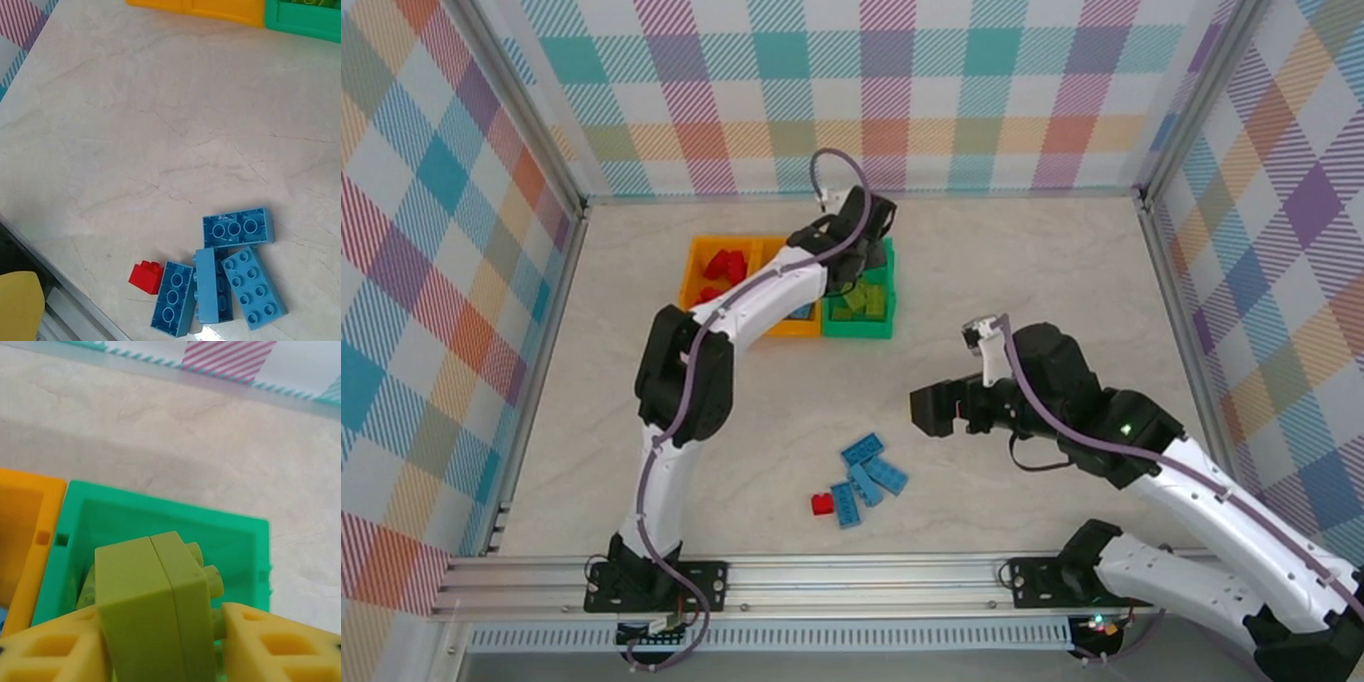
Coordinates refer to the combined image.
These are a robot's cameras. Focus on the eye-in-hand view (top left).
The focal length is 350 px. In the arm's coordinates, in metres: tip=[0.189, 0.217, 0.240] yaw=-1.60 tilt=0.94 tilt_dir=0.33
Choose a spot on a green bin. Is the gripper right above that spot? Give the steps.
Green bin: pixel (325, 27)
Where the gripper would land: (333, 298)
Error right in the image ≈ 0.034 m (as if seen from straight overhead; perspective puts the point's pixel left of the landing spot)
Error up in the image ≈ 0.238 m
Image right, in the arm's axes = (cos(yaw), sin(yaw)) = (cos(-1.60), sin(-1.60)) = (-0.029, -1.000)
Image up, in the arm's axes = (-sin(yaw), cos(yaw)) = (1.000, -0.029)
Move = error right × image right + error up × image up = 0.034 × (-0.029, -1.000) + 0.238 × (1.000, -0.029) = (0.237, -0.041) m
Goal = tip + move = (0.189, 0.217) + (0.237, -0.041) = (0.426, 0.176) m
Distance to move = √(0.237² + (-0.041)²) = 0.241 m
Lined up (within 0.02 m)? 0.241 ≥ 0.02, so no
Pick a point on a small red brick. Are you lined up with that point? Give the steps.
Small red brick: pixel (146, 276)
Where the gripper would land: (333, 298)
Error right in the image ≈ -0.169 m
Error up in the image ≈ 0.021 m
Image right, in the arm's axes = (cos(yaw), sin(yaw)) = (cos(-1.60), sin(-1.60)) = (-0.029, -1.000)
Image up, in the arm's axes = (-sin(yaw), cos(yaw)) = (1.000, -0.029)
Move = error right × image right + error up × image up = -0.169 × (-0.029, -1.000) + 0.021 × (1.000, -0.029) = (0.026, 0.168) m
Goal = tip + move = (0.189, 0.217) + (0.026, 0.168) = (0.215, 0.385) m
Distance to move = √(0.026² + 0.168²) = 0.170 m
Lined up (within 0.02 m)? 0.170 ≥ 0.02, so no
